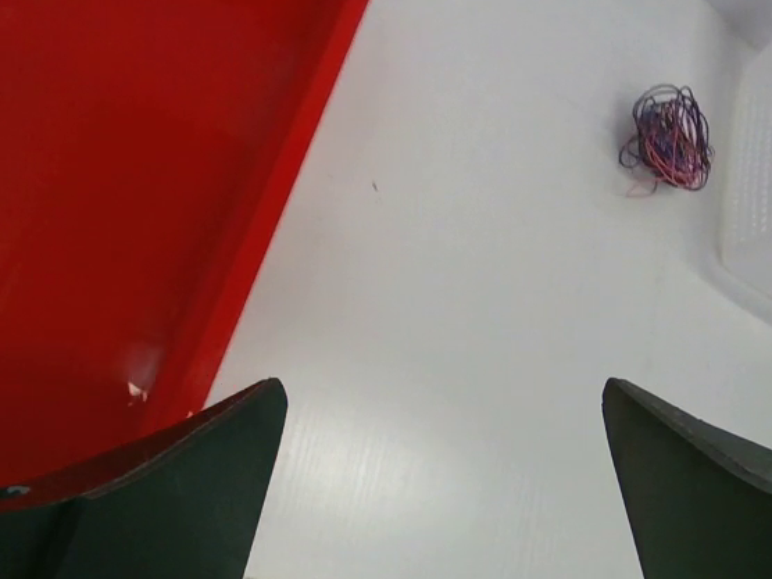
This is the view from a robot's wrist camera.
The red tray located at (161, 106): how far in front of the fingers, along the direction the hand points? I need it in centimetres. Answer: 23.8 cm
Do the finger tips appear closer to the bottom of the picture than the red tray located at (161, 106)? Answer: Yes
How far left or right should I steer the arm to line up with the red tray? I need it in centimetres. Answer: Left by 16.6 cm
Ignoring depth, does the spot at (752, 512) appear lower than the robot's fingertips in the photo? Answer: Yes
